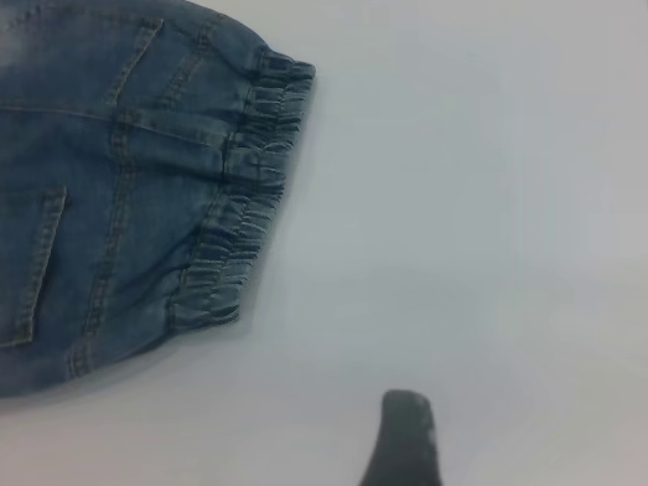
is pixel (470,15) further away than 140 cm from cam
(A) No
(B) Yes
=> (A)
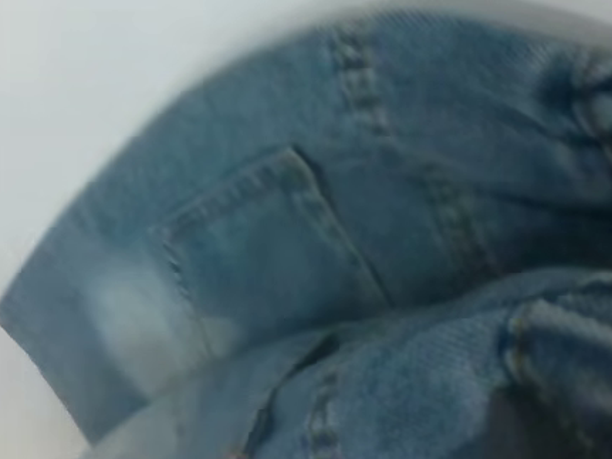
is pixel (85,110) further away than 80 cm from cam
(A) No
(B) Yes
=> (A)
